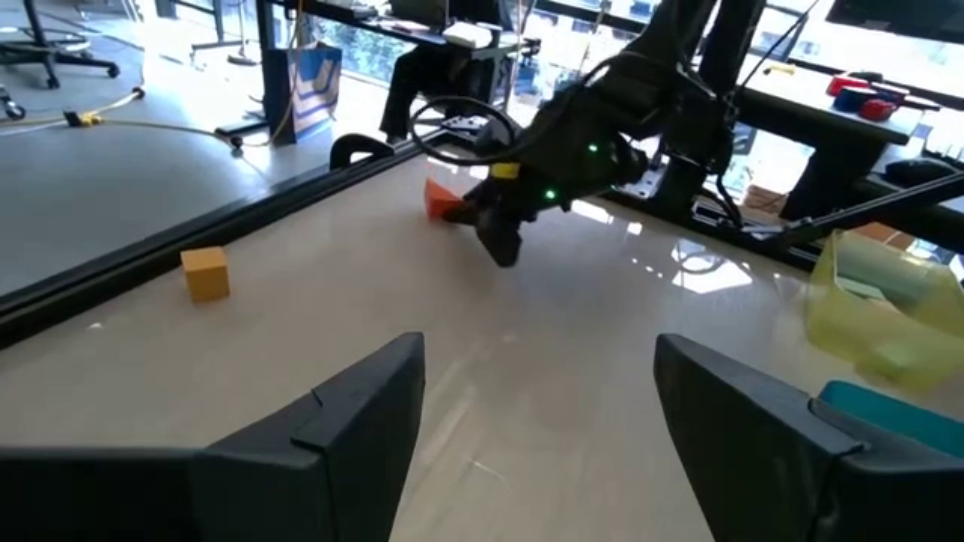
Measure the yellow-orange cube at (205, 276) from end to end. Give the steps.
Real size ≈ 4.3 cm
Opposite edges: (202, 249), (209, 301)
Apparent size = sqrt((209 - 202)^2 + (301 - 249)^2) = 52 px
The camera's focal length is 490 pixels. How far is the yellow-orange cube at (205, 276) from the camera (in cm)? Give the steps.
Depth = focal length * real size / apparent size = 490 * 4.3 / 52 = 40.5 cm
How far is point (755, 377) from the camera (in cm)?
8.1
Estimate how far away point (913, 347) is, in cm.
46.1
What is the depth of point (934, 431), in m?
0.336
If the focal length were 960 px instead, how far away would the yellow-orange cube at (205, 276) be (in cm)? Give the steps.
Depth = focal length * real size / apparent size = 960 * 4.3 / 52 = 79.4 cm
